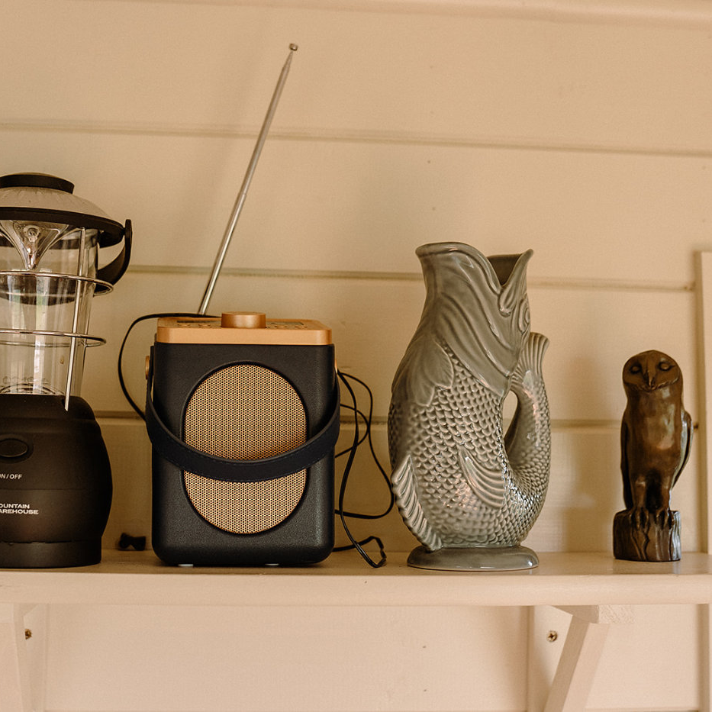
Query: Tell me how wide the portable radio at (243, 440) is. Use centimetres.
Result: 13.6 cm.
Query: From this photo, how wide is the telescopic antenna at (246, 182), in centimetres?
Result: 0.6 cm.
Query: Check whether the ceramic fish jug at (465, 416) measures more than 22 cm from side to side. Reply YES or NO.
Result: NO.
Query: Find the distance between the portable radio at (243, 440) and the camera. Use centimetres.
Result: 80.1 cm.
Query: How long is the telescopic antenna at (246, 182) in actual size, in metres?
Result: 0.235 m.
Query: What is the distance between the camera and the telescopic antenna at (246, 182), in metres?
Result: 0.901 m.
